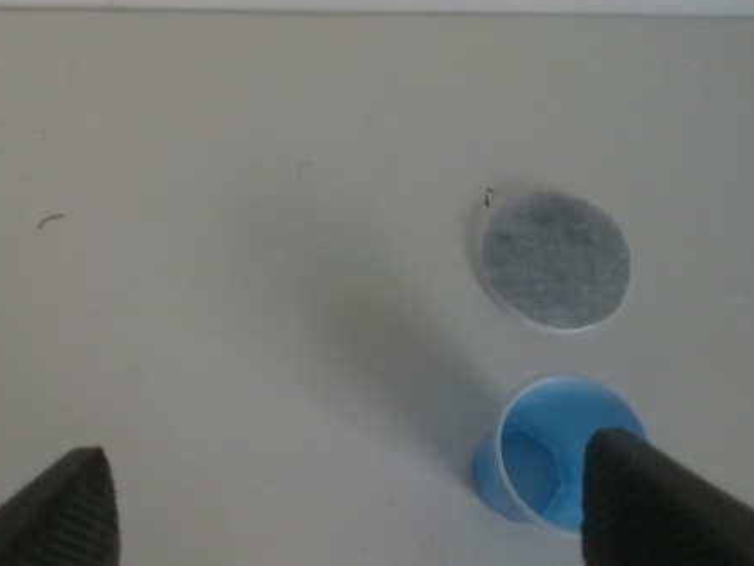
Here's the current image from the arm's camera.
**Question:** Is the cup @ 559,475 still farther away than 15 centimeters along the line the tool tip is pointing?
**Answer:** yes

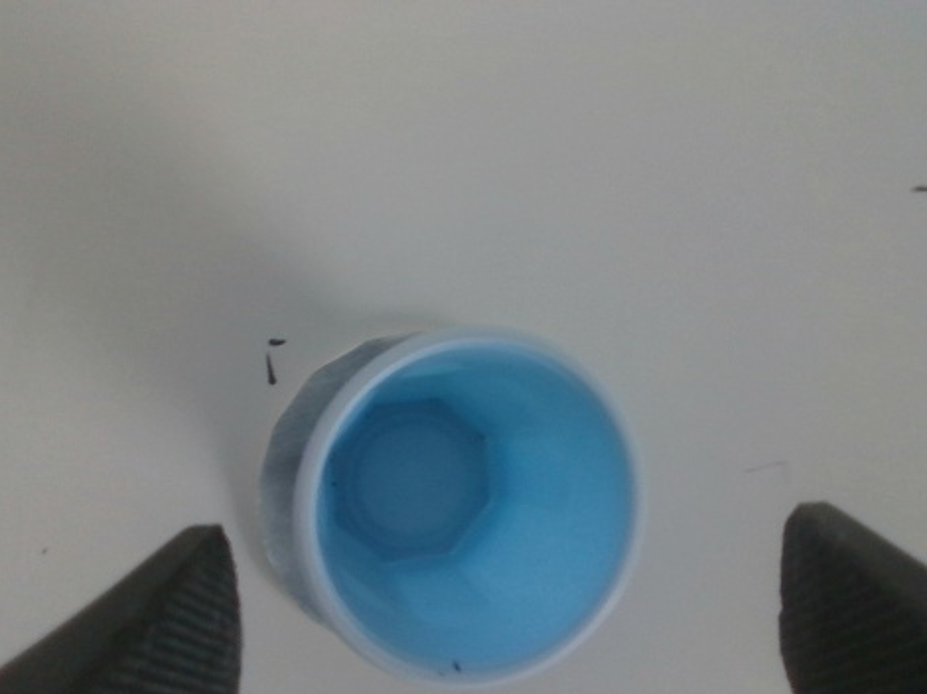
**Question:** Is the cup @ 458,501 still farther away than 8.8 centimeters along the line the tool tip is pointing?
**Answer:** yes

